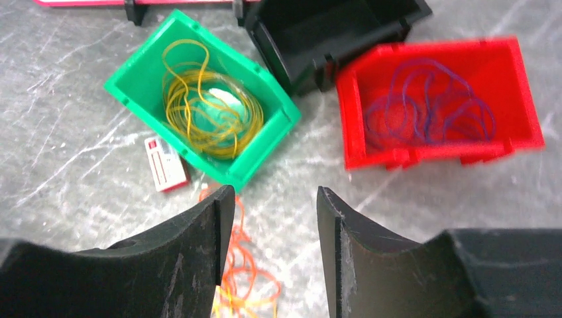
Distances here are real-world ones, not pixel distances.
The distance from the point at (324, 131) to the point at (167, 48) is 21.1 cm.
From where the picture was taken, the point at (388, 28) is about 30.2 cm away.
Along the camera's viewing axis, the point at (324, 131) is 36.3 cm out.
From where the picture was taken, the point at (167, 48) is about 33.3 cm away.
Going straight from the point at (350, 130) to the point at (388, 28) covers 11.4 cm.
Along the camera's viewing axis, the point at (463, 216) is 33.1 cm out.
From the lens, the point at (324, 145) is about 35.9 cm away.
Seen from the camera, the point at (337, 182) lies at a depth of 34.8 cm.
